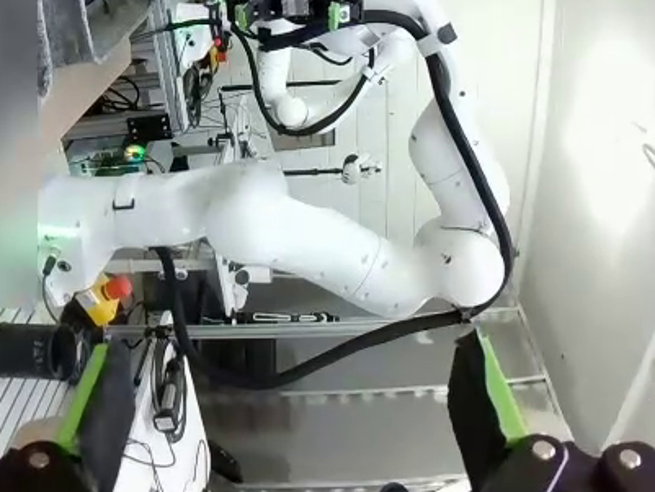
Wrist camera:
The 3D distance between the point at (565, 71) and the point at (214, 41) comes to 7.3 ft.
Measured from the camera, the point at (216, 402) is 11.4 ft away.
The point at (355, 203) is at a depth of 13.0 ft.
From the viewpoint of this photo, the point at (106, 352) is 0.4 ft away.
The distance separating the point at (216, 402) and the point at (106, 352) is roughly 11.5 ft.
